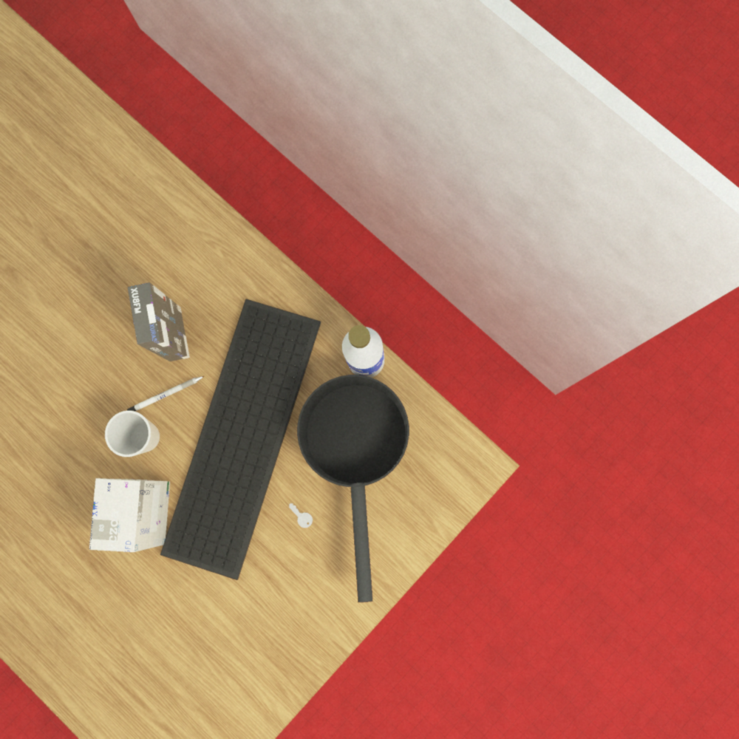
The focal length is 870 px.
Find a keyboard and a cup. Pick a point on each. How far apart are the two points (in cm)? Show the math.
Keyboard: pixel (241, 440), depth ~ 139.3 cm
Cup: pixel (131, 434), depth ~ 141.3 cm
Offset across the image ~ 18.2 cm
Depth offset = 141.3 - 139.3 = 2.0 cm
Straight-line distance = sqrt(offset across the image**2 + depth offset**2) = sqrt(18.2**2 + 2.0**2) = 18.3 cm
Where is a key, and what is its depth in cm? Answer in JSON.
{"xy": [301, 516], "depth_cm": 138.7}
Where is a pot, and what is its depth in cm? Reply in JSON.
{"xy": [354, 447], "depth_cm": 139.7}
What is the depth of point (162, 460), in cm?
141.0
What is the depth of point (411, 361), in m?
2.137
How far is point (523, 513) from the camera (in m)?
2.078
